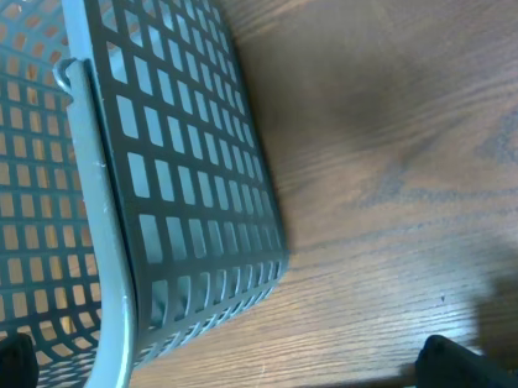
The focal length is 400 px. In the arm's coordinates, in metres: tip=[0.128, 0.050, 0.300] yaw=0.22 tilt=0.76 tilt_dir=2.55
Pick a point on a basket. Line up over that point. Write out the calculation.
Basket: at (51, 103)
Going straight down, the gripper lands at: (413, 276)
Error right in the image: about -0.349 m
Error up in the image: about 0.181 m
Image right, in the arm's axes = (cos(yaw), sin(yaw)) = (cos(0.22), sin(0.22)) = (0.976, 0.218)
Image up, in the arm's axes = (-sin(yaw), cos(yaw)) = (-0.218, 0.976)
Move = error right * image right + error up * image up = -0.349 * (0.976, 0.218) + 0.181 * (-0.218, 0.976) = (-0.380, 0.101) m
Target = tip + move = (0.128, 0.050) + (-0.380, 0.101) = (-0.252, 0.151) m
Distance to move = sqrt((-0.380)^2 + 0.101^2) = 0.393 m
Lined up before the move (within 0.02 m)? 0.393 >= 0.02, so no
